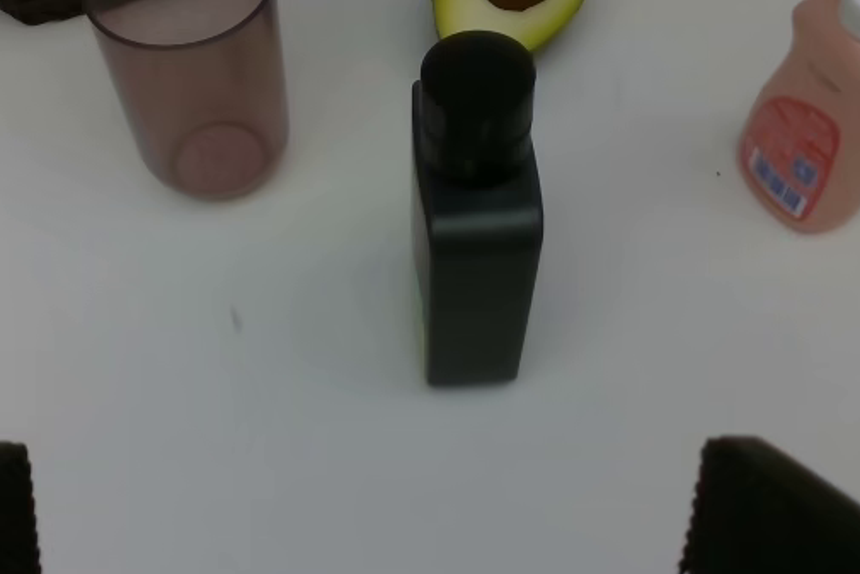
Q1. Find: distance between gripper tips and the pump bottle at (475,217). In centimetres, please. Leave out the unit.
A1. 17.7

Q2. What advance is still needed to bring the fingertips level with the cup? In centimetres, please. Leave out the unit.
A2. 23.8

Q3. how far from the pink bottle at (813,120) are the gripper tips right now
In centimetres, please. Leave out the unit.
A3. 31.1

